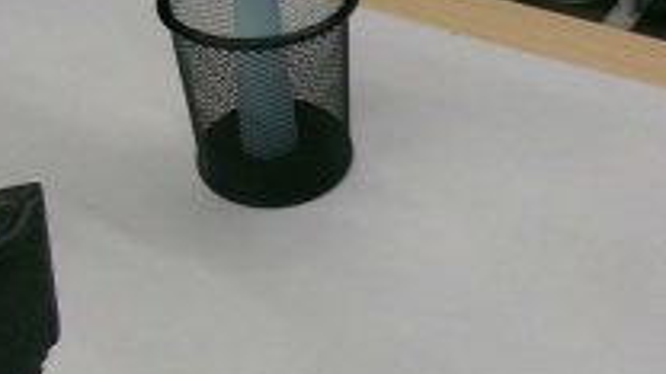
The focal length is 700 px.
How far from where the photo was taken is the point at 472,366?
0.276m

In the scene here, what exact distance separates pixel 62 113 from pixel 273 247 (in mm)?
167

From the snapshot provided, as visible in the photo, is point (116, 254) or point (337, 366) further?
point (116, 254)

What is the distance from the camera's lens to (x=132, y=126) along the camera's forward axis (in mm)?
391

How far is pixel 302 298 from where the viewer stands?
30.1cm

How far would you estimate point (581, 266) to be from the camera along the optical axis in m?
0.311

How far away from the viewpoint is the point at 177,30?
0.283 metres

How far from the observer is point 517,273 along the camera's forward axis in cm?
30.9

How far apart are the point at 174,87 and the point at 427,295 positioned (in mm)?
209

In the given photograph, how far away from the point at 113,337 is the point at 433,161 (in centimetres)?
18.0

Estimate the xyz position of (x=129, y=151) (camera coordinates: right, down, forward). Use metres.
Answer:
(-0.110, -0.019, 0.375)

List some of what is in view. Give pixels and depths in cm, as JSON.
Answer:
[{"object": "cup", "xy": [267, 100], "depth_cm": 29.7}]

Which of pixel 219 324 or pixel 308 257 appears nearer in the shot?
pixel 219 324

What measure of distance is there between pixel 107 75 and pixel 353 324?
23.9cm

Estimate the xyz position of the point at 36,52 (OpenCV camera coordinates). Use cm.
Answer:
(-19.4, -8.8, 45.1)

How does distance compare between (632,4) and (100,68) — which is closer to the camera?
(100,68)

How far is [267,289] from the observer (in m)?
0.305

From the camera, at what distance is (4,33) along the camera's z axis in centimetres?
46.9
